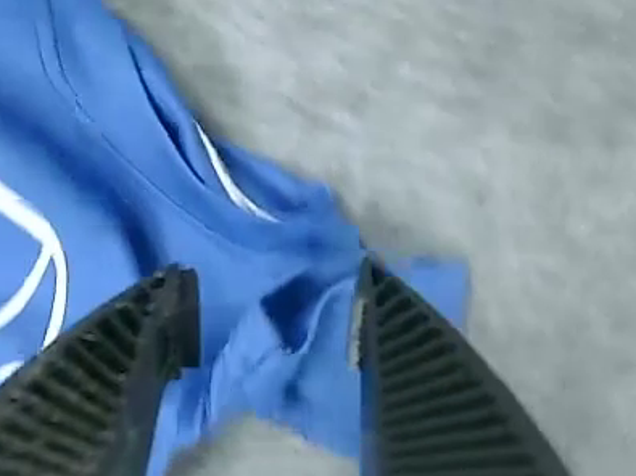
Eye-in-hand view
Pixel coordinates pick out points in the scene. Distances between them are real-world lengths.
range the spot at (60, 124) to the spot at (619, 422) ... 23 centimeters
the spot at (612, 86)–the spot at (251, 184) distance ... 13 centimeters
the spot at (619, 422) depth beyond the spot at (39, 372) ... 20 centimeters
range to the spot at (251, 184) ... 25 centimeters
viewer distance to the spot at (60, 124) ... 24 centimeters
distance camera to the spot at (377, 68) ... 25 centimeters
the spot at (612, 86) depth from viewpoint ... 26 centimeters
